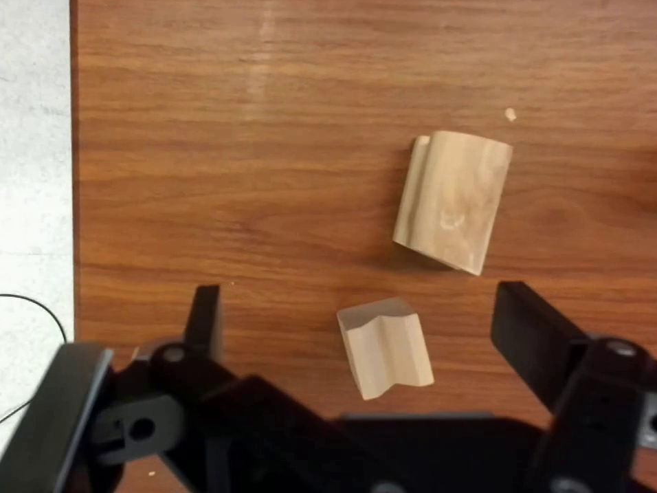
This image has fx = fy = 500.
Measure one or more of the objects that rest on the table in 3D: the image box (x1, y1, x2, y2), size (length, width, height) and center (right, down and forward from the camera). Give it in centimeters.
- small wooden block: [393, 131, 512, 275], [4.9, 3.1, 3.3], [4.6, -1.9, 21.0] cm
- small wooden block: [337, 298, 434, 399], [3.3, 3.0, 3.2], [2.1, 4.0, 21.6] cm

